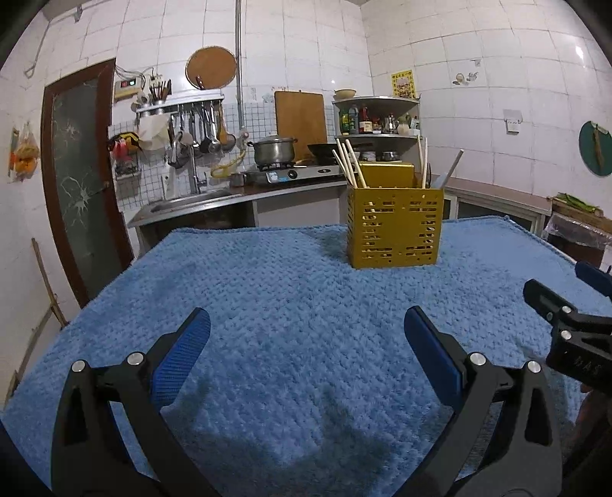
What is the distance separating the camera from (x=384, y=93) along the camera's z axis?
183.4 centimetres

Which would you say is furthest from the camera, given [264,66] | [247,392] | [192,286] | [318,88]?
[318,88]

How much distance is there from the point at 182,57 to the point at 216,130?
0.656m

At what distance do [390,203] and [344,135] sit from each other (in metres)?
1.712

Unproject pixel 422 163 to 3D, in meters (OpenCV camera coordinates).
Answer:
(0.205, -0.141, 0.362)

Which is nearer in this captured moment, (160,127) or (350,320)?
(350,320)

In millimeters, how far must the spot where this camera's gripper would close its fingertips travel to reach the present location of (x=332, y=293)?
190

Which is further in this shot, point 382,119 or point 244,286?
point 382,119

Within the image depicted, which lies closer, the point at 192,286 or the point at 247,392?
the point at 247,392

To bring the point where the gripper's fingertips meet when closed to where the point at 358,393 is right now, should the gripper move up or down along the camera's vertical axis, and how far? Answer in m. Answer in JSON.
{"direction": "down", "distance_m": 0.092}

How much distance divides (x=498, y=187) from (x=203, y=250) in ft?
5.581

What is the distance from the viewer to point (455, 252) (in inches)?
15.57

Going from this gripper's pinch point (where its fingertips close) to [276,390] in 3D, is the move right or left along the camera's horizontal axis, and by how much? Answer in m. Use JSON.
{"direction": "left", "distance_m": 0.025}

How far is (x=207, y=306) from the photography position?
0.294 metres

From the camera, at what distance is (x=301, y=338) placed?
0.781ft

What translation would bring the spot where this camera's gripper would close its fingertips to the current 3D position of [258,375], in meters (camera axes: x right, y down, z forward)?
(-0.044, 0.088, 0.063)

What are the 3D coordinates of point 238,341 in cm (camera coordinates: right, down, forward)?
(-7.3, 10.7, 23.6)

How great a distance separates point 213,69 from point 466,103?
183.6cm

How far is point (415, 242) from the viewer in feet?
1.159

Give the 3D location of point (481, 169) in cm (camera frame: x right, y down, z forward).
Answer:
(128.5, -54.1, 131.7)

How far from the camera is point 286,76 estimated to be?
150.3cm

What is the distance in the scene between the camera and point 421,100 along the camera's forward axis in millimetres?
1549

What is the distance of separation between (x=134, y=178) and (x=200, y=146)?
502mm

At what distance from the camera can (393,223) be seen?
1.126 ft

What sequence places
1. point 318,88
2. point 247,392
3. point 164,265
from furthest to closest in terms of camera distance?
point 318,88 → point 164,265 → point 247,392

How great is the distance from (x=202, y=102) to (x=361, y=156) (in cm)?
134.7

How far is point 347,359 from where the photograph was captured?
8.12 inches
